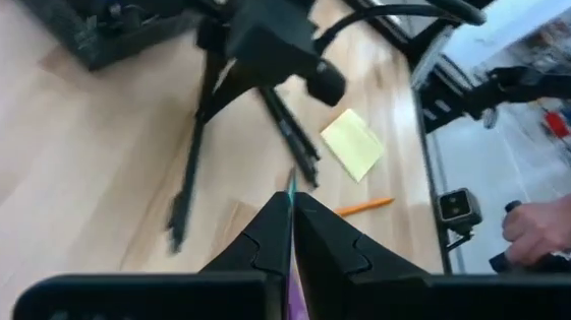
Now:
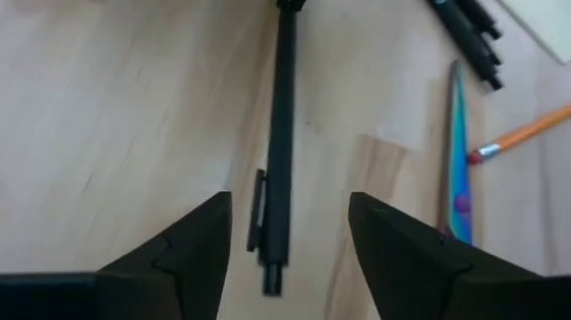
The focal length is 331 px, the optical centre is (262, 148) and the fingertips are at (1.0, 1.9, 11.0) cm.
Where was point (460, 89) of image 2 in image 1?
[294, 182]
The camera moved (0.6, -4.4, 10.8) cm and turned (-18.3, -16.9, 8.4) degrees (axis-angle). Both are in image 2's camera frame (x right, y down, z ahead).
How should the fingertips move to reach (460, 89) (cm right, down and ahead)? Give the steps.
Same point in image 1: (294, 182)
Lens distortion: small
Without the rotation = (294, 182) rotated by (18.3, 16.9, -8.4) degrees = (398, 60)
Disparity in x = 398 − 460 = -62 px
Pixels from centre = 398 − 262 = 136 px
Depth = (focal length × move right − pixels from centre × move ahead) ÷ disparity = (331 × 0.6 − 136 × 10.8) ÷ (-62) = (198.6 − 1468.8) ÷ (-62) = -1270.2 ÷ (-62) = 20.5 cm
Right of the camera = (x − centre x) × depth ÷ focal length = (460 − 262) × 20.5 ÷ 331 = 12.3 cm
Down from the camera = (y − centre y) × depth ÷ focal length = (89 − 148) × 20.5 ÷ 331 = -3.7 cm
Offset = (right, down, depth) − fingertips = (12.3, -3.7, 20.5) − (1.0, 1.9, 11.0) = (11.3, -5.6, 9.5) cm
Between the fingers? no
